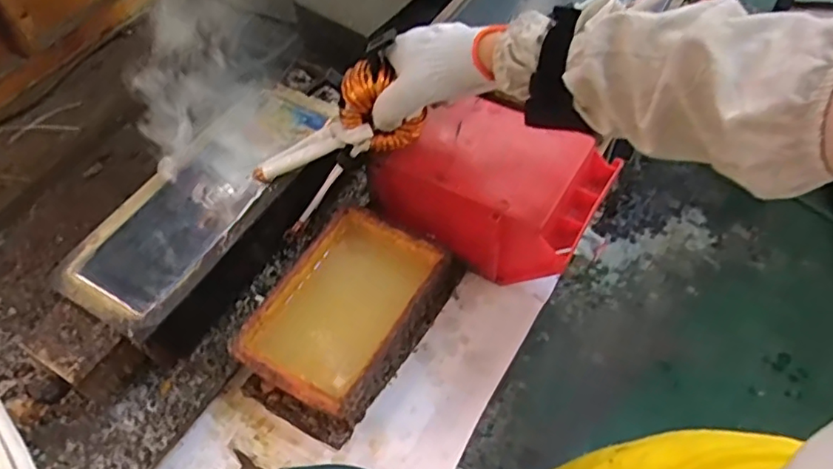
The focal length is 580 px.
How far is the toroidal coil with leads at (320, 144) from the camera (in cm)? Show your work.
Edges: (394, 29), (290, 232)
Physical size ≈ 23.4 cm
Apparent size = sqrt((394 - 290)^2 + (232 - 29)^2) = 228 px
Depth = focal length * physical size / apparent size = 580 * 23.4 / 228 = 59.5 cm
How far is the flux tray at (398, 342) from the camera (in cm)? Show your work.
Edges: (406, 232), (273, 413)
Physical size ≈ 22.7 cm
Apparent size = sqrt((406 - 273)^2 + (413 - 232)^2) = 225 px
Depth = focal length * physical size / apparent size = 580 * 22.7 / 225 = 58.5 cm
